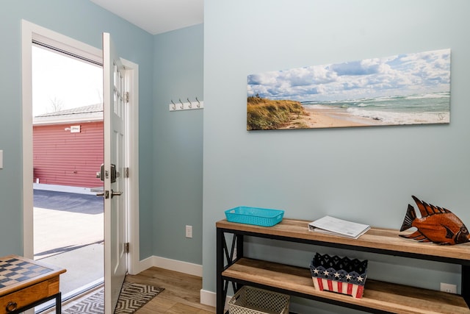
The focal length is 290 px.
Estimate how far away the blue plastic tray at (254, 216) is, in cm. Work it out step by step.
Opposite edges: (224, 213), (282, 219)
Actual span ~ 37.6 cm
Apparent span = sqrt((282 - 224)**2 + (219 - 213)**2) = 58 px
Depth = focal length * actual span / apparent span = 290 * 37.6 / 58 = 188.0 cm
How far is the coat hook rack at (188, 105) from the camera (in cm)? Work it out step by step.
Opposite edges: (168, 105), (203, 103)
Actual span ~ 34.9 cm
Apparent span = sqrt((203 - 168)**2 + (105 - 103)**2) = 35 px
Depth = focal length * actual span / apparent span = 290 * 34.9 / 35 = 289.2 cm
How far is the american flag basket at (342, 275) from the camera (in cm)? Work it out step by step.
Opposite edges: (309, 269), (366, 279)
Actual span ~ 31.0 cm
Apparent span = sqrt((366 - 309)**2 + (279 - 269)**2) = 58 px
Depth = focal length * actual span / apparent span = 290 * 31.0 / 58 = 155.0 cm
